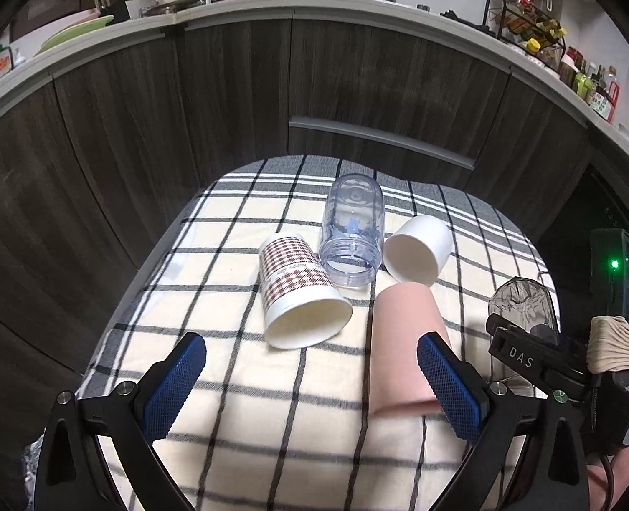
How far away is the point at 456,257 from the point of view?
313 mm

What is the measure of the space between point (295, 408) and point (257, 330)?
0.081m

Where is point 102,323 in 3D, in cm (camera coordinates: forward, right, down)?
(54.8, -62.6, 19.8)

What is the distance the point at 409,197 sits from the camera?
386 mm

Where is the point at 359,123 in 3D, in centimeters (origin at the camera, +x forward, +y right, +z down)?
(66.8, 13.1, -38.4)

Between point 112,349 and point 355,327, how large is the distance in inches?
10.08

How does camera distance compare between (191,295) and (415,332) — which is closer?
(415,332)

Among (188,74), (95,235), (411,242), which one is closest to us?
(411,242)

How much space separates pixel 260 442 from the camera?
6.50 inches

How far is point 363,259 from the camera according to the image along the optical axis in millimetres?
245

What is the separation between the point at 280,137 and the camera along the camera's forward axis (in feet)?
2.473

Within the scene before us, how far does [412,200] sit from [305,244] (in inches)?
8.98

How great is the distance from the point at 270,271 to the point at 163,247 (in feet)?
2.611

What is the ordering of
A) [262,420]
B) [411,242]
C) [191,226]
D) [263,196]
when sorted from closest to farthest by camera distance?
[262,420]
[411,242]
[191,226]
[263,196]

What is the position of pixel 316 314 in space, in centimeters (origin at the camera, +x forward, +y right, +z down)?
(20.4, 0.2, 4.8)

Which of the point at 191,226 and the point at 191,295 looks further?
the point at 191,226

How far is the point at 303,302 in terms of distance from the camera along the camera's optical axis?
17.9 centimetres

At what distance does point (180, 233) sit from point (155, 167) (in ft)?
1.841

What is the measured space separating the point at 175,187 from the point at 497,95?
1.080 meters

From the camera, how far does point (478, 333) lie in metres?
0.243

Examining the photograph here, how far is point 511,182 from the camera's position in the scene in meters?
0.637

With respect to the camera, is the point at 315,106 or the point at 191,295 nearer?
the point at 191,295

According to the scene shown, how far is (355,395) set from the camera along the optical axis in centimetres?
19.9
